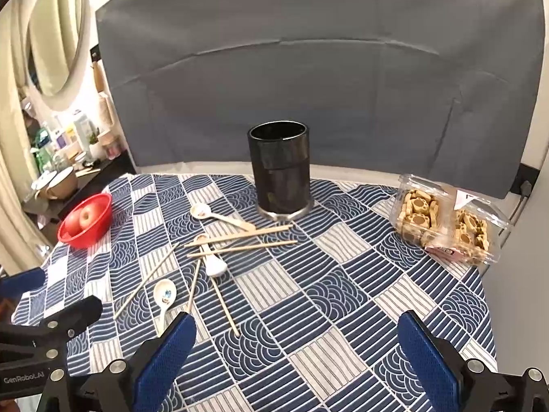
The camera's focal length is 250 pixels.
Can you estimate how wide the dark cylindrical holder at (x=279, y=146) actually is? 97 millimetres
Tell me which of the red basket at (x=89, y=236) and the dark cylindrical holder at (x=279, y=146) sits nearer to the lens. The dark cylindrical holder
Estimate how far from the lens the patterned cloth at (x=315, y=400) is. 249 millimetres
